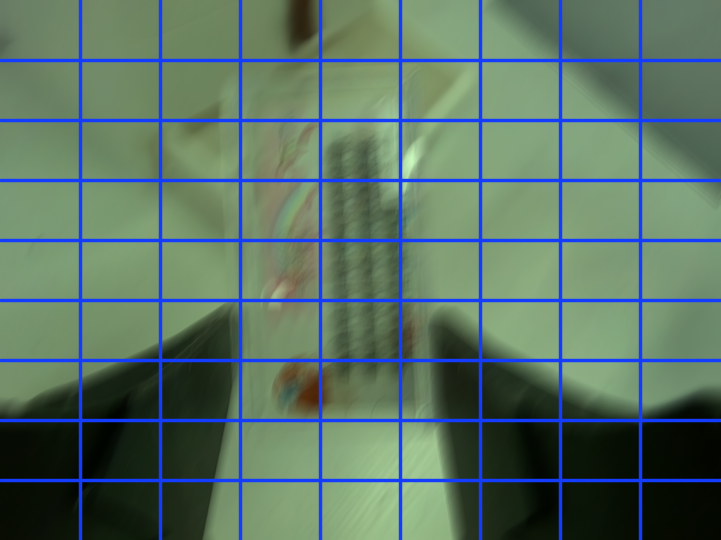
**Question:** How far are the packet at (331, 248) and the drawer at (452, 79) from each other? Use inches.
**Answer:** 13.4 in.

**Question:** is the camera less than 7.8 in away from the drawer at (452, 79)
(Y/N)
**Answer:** N.

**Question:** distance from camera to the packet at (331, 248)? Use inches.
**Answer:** 5.3 in.

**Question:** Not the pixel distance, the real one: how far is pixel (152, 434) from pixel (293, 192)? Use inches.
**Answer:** 3.1 in.

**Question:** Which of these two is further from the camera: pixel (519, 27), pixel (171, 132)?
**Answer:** Pixel (519, 27).

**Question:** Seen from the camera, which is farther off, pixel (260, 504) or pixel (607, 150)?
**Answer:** Pixel (607, 150).

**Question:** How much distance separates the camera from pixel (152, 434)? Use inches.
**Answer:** 3.3 in.

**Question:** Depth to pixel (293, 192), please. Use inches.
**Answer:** 5.4 in.

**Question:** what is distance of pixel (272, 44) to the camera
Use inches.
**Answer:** 12.5 in.

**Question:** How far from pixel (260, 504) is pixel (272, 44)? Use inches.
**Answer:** 12.9 in.

